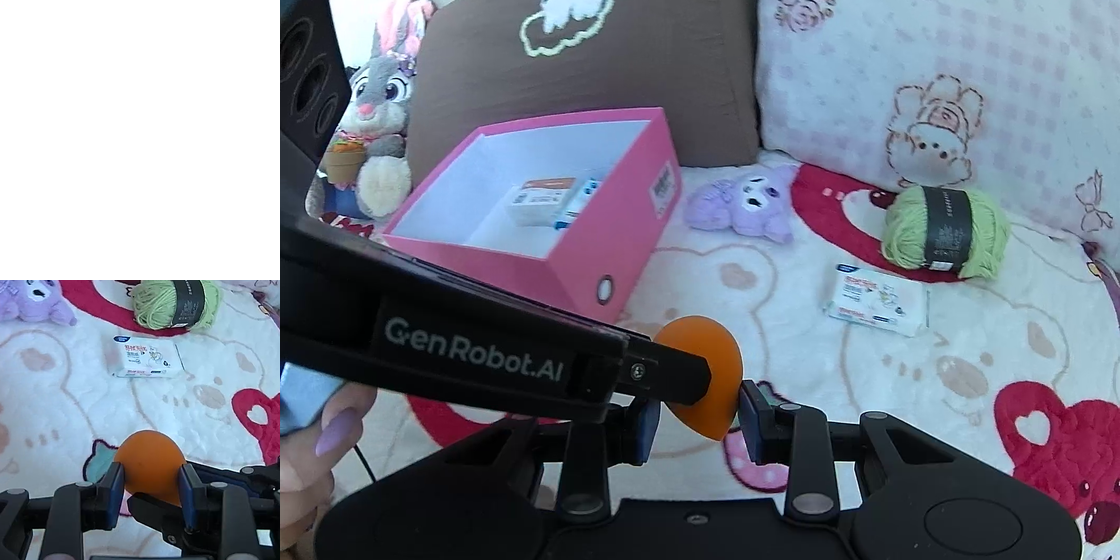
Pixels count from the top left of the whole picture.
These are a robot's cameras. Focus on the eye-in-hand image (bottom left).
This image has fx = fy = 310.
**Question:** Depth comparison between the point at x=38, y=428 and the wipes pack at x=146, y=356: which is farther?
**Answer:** The wipes pack at x=146, y=356

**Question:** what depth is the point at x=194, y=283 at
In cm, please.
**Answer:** 35.6 centimetres

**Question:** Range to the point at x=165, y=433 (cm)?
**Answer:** 33.8 centimetres

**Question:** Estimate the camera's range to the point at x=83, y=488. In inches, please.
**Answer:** 4.2 inches

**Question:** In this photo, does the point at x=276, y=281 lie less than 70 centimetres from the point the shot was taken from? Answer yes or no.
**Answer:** Yes

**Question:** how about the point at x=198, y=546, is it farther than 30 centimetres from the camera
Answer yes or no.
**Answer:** No

